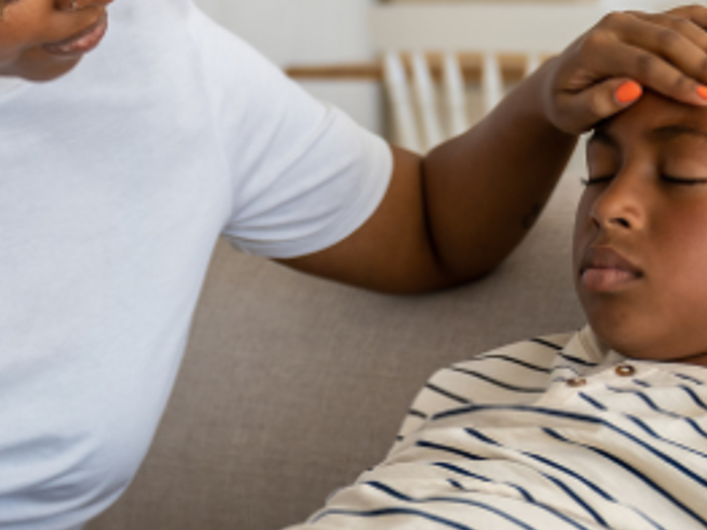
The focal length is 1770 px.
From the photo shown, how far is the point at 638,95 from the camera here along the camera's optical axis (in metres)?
1.11

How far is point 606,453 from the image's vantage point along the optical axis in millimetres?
1024

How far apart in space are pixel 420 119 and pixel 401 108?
0.13 meters

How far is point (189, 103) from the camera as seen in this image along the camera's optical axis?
120cm

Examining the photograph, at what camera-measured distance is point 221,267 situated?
1548mm

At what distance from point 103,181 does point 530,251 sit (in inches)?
14.4

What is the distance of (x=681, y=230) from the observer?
3.58ft

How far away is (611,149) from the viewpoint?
1142 mm

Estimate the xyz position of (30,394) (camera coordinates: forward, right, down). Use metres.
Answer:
(1.15, -0.21, 0.08)

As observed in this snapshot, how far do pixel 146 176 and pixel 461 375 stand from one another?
253 mm

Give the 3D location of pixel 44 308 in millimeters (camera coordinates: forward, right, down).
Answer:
(1137, -199, 28)

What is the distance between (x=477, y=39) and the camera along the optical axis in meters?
2.69

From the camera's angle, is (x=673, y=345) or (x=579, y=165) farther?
(x=579, y=165)

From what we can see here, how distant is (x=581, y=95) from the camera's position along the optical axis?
1.13 meters

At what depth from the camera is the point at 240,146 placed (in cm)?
126

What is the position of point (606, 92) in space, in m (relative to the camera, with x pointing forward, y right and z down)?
(1.11, 0.16, -0.11)

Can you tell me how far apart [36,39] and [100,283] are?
7.9 inches

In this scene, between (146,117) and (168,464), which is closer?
(146,117)

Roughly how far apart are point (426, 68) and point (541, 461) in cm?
187

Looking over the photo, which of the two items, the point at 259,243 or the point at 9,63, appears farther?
the point at 259,243

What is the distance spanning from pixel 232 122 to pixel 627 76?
0.29 meters
